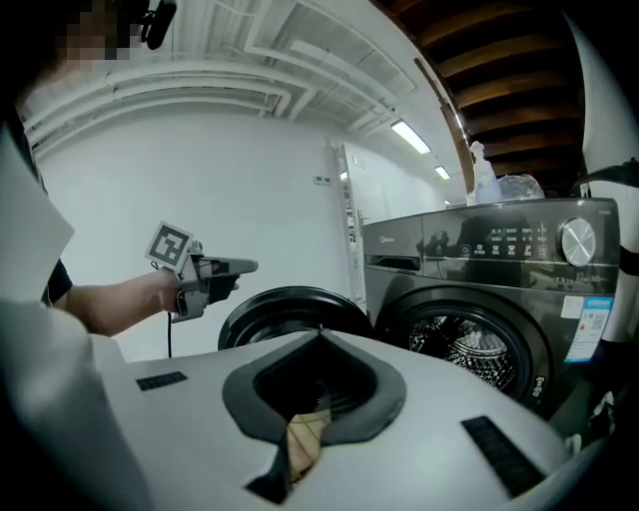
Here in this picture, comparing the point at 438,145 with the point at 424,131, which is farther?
the point at 438,145

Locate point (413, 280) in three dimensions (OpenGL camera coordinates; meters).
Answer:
(0.212, -0.055, -0.306)

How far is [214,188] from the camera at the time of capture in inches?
40.08

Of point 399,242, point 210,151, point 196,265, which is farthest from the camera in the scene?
point 210,151

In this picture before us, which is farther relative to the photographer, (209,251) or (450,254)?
(209,251)

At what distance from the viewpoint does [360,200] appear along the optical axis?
1.735m

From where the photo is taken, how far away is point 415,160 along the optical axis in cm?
289.2

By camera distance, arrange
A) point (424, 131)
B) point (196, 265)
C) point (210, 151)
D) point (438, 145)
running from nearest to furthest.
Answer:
1. point (196, 265)
2. point (210, 151)
3. point (424, 131)
4. point (438, 145)

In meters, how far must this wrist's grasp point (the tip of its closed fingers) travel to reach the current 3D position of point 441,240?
0.288

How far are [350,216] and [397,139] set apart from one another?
6.638 feet

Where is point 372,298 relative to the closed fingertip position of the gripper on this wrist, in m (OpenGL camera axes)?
(0.171, -0.077, -0.335)

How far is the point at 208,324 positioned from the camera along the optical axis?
1007mm

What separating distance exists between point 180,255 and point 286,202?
1292 millimetres

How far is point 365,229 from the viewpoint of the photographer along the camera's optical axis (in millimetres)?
443

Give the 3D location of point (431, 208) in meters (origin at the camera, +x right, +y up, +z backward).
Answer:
(3.011, 1.309, -3.403)

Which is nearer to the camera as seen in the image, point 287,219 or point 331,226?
point 287,219

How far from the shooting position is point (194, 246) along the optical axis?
225mm

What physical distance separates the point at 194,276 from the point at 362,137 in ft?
8.570

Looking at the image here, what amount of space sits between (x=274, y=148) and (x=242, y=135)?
33.2 centimetres

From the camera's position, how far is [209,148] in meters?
0.953

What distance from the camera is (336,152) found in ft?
5.462

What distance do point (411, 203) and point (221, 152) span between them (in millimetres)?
3219

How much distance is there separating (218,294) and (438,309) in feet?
1.511

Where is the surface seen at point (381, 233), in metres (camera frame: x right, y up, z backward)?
(0.167, 0.064, -0.384)

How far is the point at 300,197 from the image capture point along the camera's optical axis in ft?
4.706

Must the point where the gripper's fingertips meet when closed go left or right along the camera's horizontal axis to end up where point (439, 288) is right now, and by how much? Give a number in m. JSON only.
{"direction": "right", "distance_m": 0.247}

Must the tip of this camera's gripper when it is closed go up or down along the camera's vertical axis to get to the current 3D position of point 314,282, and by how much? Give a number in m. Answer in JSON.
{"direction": "down", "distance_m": 0.218}
